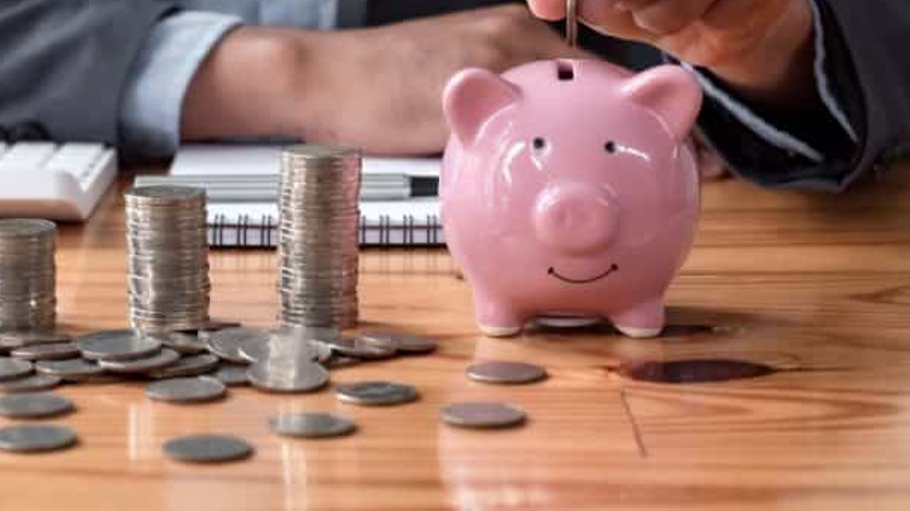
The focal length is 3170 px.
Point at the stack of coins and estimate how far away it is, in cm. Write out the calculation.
Pixel: (319, 235)
Opposite edges: (316, 327), (320, 145)
Size in pixels = √((320 − 316)² + (327 − 145)²) = 182 px
True size ≈ 5.9 cm
Depth = focal length × true size ÷ size in pixels = 3170 × 5.9 ÷ 182 = 102.8 cm
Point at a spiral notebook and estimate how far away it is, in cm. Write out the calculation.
Pixel: (260, 181)
Opposite edges: (156, 177), (438, 210)
Size in pixels = √((438 − 156)² + (210 − 177)²) = 284 px
True size ≈ 10.7 cm
Depth = focal length × true size ÷ size in pixels = 3170 × 10.7 ÷ 284 = 119.4 cm
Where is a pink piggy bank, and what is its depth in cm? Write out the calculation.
Pixel: (569, 190)
Opposite edges: (551, 312), (587, 59)
Size in pixels = √((587 − 551)² + (312 − 59)²) = 256 px
True size ≈ 8.1 cm
Depth = focal length × true size ÷ size in pixels = 3170 × 8.1 ÷ 256 = 100.3 cm
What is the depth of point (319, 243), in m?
1.02
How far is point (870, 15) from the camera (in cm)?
129.9
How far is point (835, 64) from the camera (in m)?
1.26
